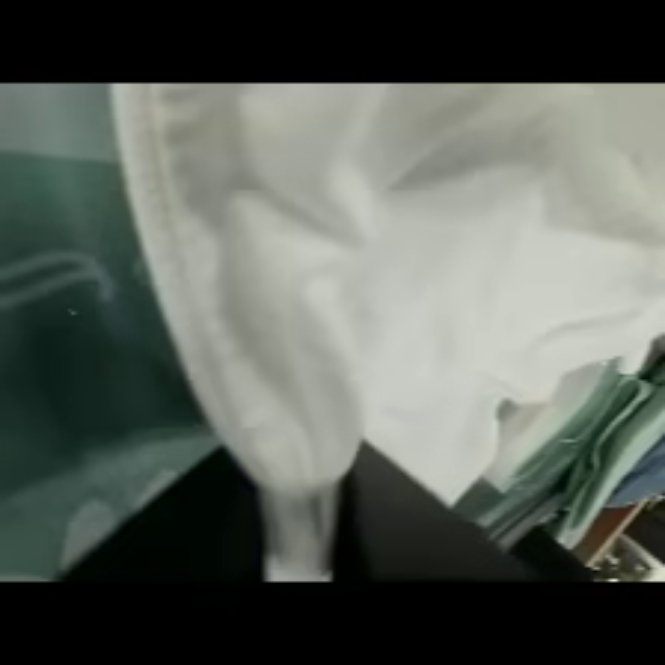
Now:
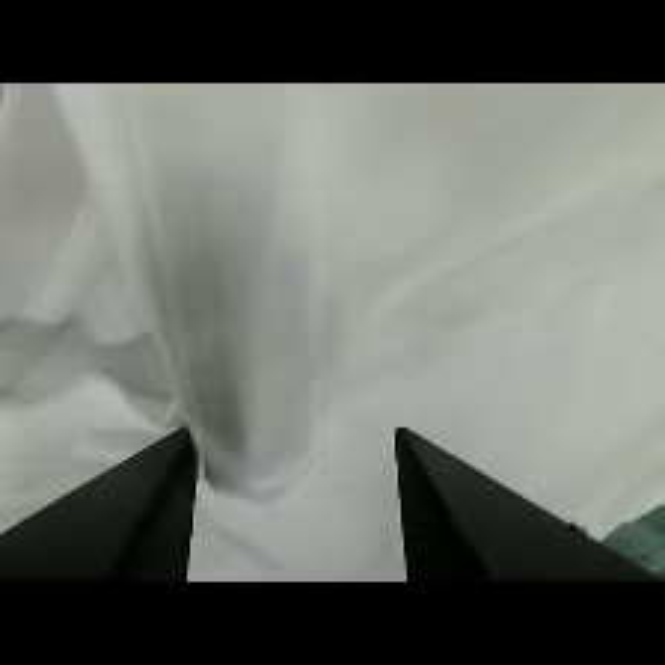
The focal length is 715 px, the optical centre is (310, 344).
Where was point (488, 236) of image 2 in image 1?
out of view
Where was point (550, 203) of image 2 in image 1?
out of view
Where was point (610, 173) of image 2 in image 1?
out of view
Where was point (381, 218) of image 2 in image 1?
out of view
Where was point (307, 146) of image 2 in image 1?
out of view
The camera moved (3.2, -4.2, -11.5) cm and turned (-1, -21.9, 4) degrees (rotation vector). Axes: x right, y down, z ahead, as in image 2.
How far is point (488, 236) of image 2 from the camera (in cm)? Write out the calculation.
In image 1: out of view, so can't triangulate
Depth: about 23.1 cm
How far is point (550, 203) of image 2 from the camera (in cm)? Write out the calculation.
In image 1: out of view, so can't triangulate
Depth: about 23.5 cm
